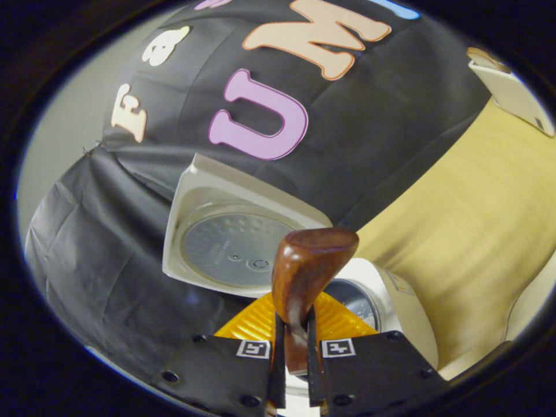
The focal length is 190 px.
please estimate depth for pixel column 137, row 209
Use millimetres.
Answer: 692 millimetres
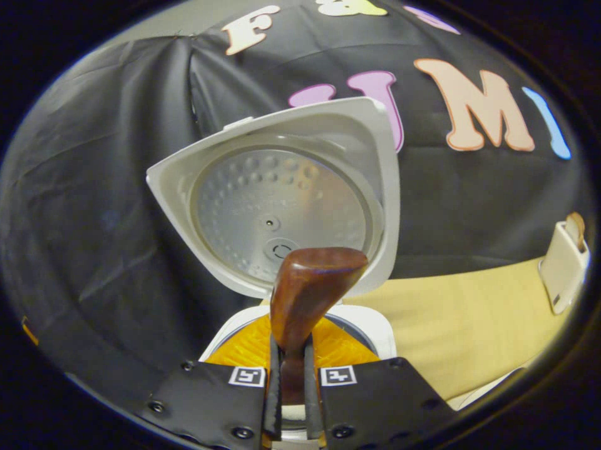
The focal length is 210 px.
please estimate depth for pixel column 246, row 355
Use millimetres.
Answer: 78 millimetres
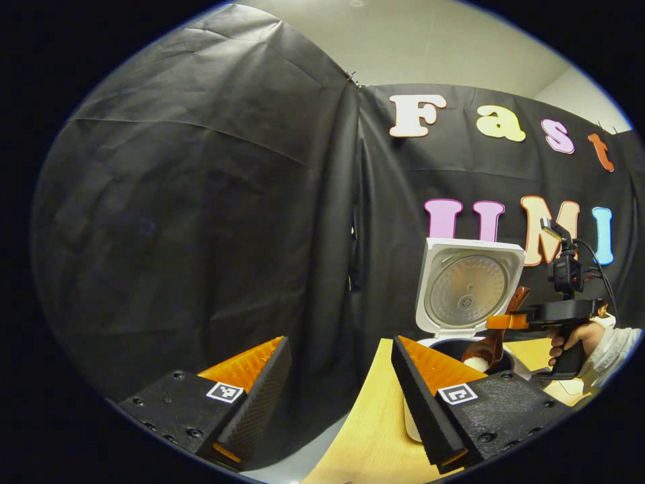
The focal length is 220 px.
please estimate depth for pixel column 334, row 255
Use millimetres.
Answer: 719 millimetres
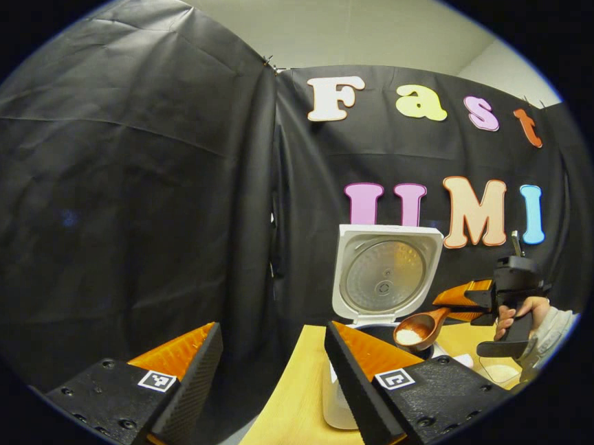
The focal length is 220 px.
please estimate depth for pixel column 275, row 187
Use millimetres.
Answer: 852 millimetres
